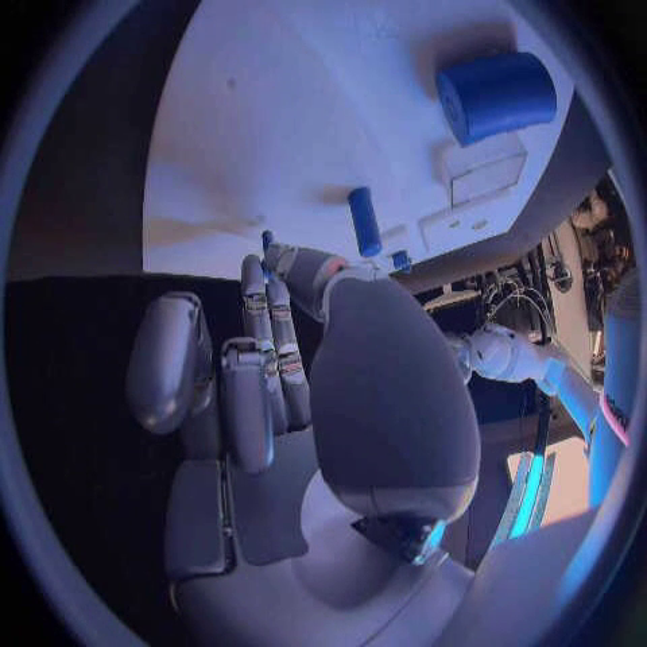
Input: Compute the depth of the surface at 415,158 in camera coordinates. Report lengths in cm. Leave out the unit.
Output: 9.7
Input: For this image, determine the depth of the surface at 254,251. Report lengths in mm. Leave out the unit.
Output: 177
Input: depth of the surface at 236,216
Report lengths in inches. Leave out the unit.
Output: 4.9
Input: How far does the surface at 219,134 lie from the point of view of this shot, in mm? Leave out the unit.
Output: 63
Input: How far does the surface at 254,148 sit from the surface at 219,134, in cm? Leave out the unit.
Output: 2.1
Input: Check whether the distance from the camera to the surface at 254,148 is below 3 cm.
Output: no
